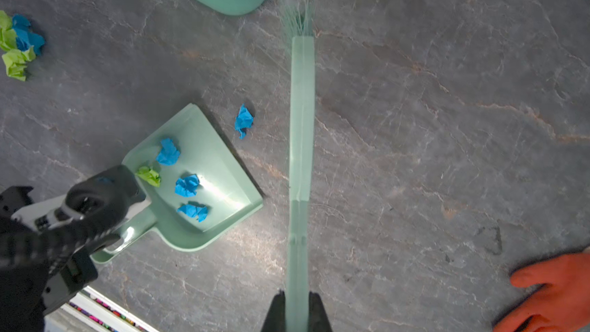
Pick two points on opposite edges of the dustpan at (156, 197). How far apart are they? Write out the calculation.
Real size ≈ 14.6 cm
Endpoints: (126, 155), (194, 251)
Size in the image = sqrt((194 - 126)^2 + (251 - 155)^2) = 118 px
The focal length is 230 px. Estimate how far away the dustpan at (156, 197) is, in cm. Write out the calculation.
Depth = focal length * real size / size in the image = 230 * 14.6 / 118 = 28.5 cm
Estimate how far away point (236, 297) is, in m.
0.343
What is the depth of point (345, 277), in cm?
33.4
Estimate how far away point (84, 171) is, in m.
0.310
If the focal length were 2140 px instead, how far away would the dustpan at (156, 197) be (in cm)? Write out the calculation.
Depth = focal length * real size / size in the image = 2140 * 14.6 / 118 = 264.8 cm
